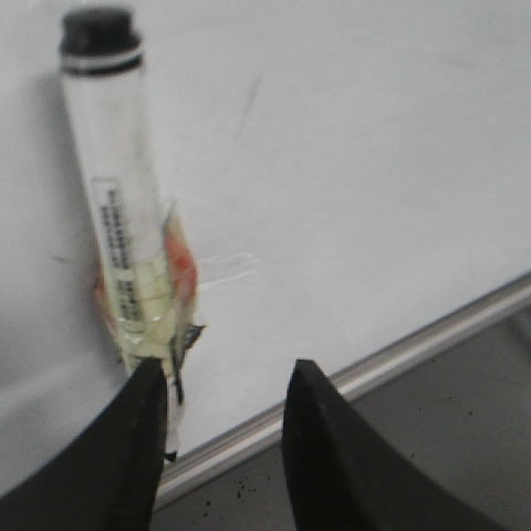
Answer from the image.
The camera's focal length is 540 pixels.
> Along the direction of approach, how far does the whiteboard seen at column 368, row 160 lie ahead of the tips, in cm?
Close to 7.6 cm.
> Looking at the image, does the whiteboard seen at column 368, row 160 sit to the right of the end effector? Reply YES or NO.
YES.
